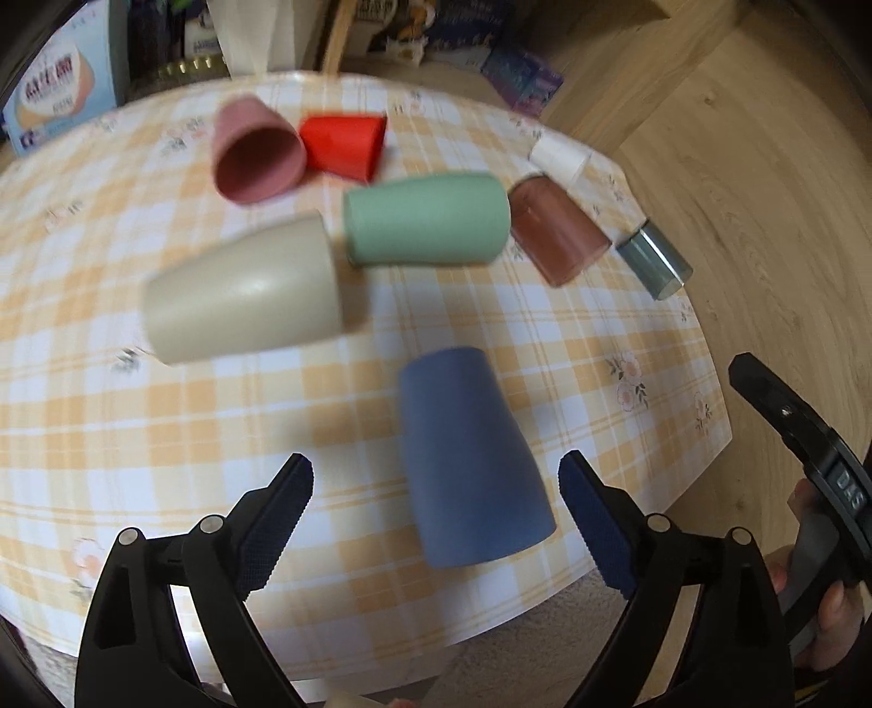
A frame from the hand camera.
<question>camera frame: the location of the grey-green cup @ (437, 219) relative to the yellow checked cloth @ (586, 367), as left/right, up/down, forward/back distances? (in centimeters)</question>
<answer>left: 13.3 cm, then up: 9.5 cm, then back: 7.8 cm</answer>
<question>Is the blue cup @ (477, 490) too wide for gripper fingers that max out at 10 cm? (yes/no)</question>
<answer>no</answer>
<question>To get to the grey-green cup @ (437, 219), what vertical direction in the photo does the blue cup @ (477, 490) need to move in?</question>
<answer>up</answer>
<question>To get the yellow checked cloth @ (586, 367) over to the blue cup @ (477, 490), would it have to move closer to the camera or farther from the camera?</question>
<answer>closer</answer>
